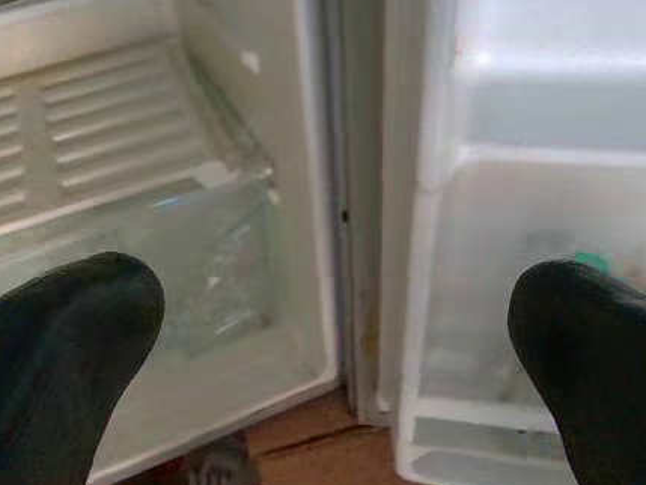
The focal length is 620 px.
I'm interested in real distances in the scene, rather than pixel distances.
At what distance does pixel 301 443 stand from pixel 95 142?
0.348m

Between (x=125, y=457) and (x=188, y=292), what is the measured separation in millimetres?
162

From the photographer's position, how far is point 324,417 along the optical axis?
624 millimetres

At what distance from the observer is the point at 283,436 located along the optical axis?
61.3 centimetres

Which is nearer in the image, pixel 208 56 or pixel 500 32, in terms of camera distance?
pixel 500 32

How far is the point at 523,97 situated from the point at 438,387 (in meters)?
0.209

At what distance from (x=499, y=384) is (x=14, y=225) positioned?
0.367m

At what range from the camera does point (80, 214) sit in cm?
45.9

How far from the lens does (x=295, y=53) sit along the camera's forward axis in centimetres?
34.9

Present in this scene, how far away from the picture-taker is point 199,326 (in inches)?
24.08

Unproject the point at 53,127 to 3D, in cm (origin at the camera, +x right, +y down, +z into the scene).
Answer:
(-23.3, -10.0, 51.7)

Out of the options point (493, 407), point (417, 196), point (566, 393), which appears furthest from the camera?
point (493, 407)

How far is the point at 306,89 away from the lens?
361 millimetres

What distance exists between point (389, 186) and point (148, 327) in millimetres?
232

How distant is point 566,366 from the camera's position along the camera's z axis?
90mm

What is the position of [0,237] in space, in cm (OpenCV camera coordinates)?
(-24.3, -0.4, 44.8)

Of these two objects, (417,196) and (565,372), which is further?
(417,196)

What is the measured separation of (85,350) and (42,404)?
0.013m

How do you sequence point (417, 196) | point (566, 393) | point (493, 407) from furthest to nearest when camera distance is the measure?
point (493, 407), point (417, 196), point (566, 393)

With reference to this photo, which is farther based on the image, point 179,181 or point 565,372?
point 179,181

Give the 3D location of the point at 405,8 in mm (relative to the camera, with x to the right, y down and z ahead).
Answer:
(32, -91, 240)

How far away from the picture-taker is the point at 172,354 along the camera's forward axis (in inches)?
24.43

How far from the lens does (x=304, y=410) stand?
62.8cm
